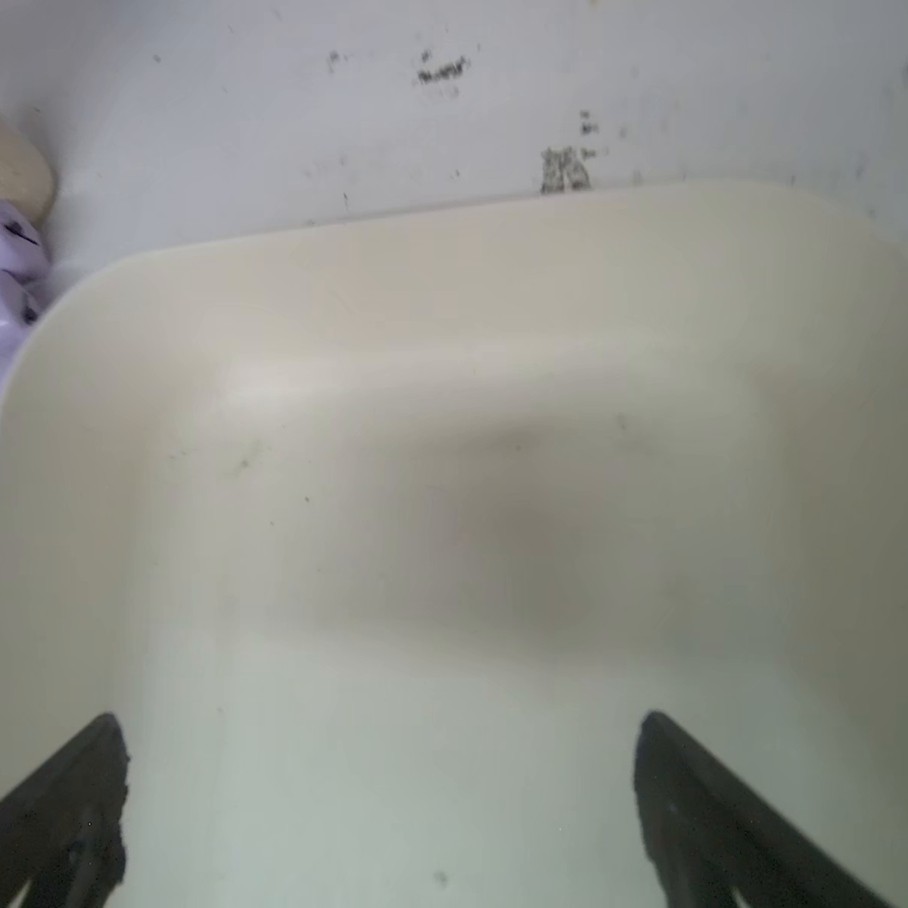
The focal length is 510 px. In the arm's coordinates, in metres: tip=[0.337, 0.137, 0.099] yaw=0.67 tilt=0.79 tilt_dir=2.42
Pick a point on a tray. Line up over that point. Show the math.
Tray: at (446, 471)
Where the gripper would land: (427, 686)
Offset right in the image ≈ 0.009 m
Offset up in the image ≈ 0.074 m
Image right, in the arm's axes = (cos(yaw), sin(yaw)) = (cos(0.67), sin(0.67)) = (0.784, 0.621)
Image up, in the arm's axes = (-sin(yaw), cos(yaw)) = (-0.621, 0.784)
Move = offset right × image right + offset up × image up = 0.009 × (0.784, 0.621) + 0.074 × (-0.621, 0.784) = (-0.039, 0.064) m
Target = tip + move = (0.337, 0.137) + (-0.039, 0.064) = (0.298, 0.201) m
Length of the move = √((-0.039)² + 0.064²) = 0.075 m
Lined up to begin with (within 0.02 m)? 0.075 ≥ 0.02, so no
